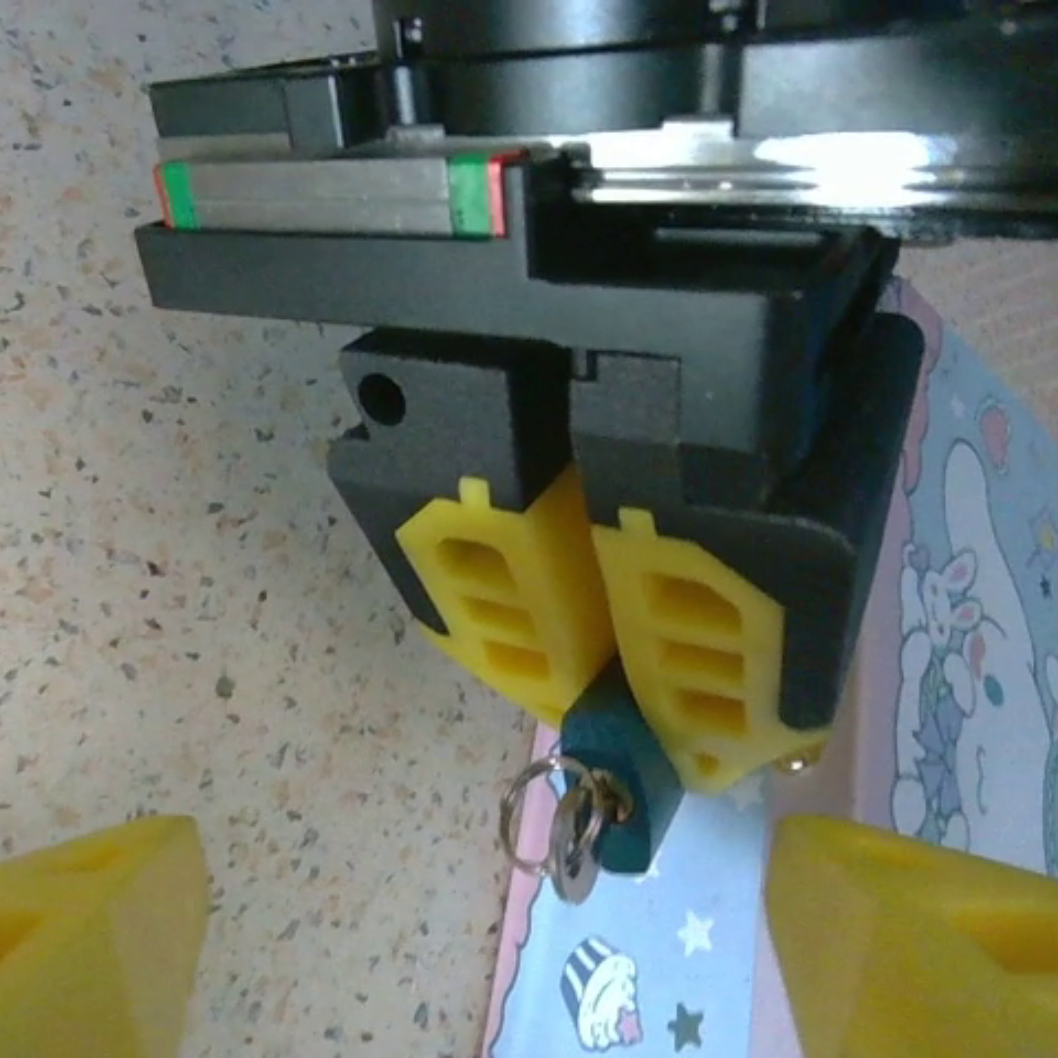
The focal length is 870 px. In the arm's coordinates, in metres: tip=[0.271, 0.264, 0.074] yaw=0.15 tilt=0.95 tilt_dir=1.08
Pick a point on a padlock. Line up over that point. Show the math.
Padlock: pixel (613, 761)
Where the gripper would land: (231, 824)
Gap right in the image ~ 0.026 m
Gap up in the image ~ 0.010 m
Image right, in the arm's axes = (cos(yaw), sin(yaw)) = (cos(0.15), sin(0.15)) = (0.989, 0.149)
Image up, in the arm's axes = (-sin(yaw), cos(yaw)) = (-0.149, 0.989)
Move = gap right * image right + gap up * image up = 0.026 * (0.989, 0.149) + 0.010 * (-0.149, 0.989) = (0.024, 0.014) m
Goal = tip + move = (0.271, 0.264) + (0.024, 0.014) = (0.295, 0.278) m
Length of the move = sqrt(0.024**2 + 0.014**2) = 0.028 m
Lined up before moving (within 0.02 m)? 0.028 >= 0.02, so no
